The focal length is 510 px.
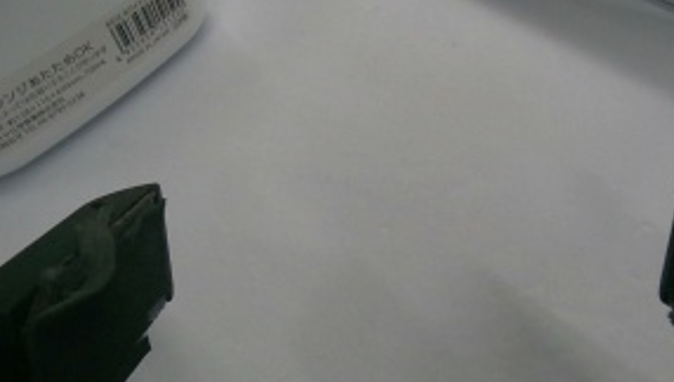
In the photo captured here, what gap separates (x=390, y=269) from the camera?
0.133m

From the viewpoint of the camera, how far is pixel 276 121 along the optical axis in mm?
160

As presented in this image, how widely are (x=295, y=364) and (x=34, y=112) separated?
0.097 meters

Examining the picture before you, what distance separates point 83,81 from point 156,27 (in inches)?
1.05

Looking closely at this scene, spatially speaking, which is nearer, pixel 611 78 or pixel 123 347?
pixel 123 347

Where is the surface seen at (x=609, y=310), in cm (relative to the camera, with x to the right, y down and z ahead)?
(6.7, 2.9, 12.3)

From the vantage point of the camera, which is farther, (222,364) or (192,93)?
(192,93)

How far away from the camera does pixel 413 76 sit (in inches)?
6.51

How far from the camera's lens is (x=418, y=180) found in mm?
146

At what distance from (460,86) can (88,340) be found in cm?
13.0

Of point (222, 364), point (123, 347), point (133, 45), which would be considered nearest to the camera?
point (123, 347)

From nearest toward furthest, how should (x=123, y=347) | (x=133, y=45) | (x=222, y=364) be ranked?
(x=123, y=347)
(x=222, y=364)
(x=133, y=45)

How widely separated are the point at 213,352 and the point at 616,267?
4.07 inches

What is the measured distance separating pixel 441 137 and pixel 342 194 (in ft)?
0.115

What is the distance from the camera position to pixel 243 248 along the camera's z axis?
0.455ft

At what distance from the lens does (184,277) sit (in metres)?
0.136

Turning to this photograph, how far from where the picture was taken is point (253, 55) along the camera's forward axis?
6.87 inches

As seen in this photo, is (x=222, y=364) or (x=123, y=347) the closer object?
(x=123, y=347)

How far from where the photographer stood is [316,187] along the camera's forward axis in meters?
0.147

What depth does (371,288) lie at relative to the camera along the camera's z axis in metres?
0.131

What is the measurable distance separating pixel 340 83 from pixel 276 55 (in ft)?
0.084

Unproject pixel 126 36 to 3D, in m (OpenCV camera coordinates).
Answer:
(-0.061, -0.045, 0.150)

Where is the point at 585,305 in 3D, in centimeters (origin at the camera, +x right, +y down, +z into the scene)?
(6.2, 2.8, 12.4)
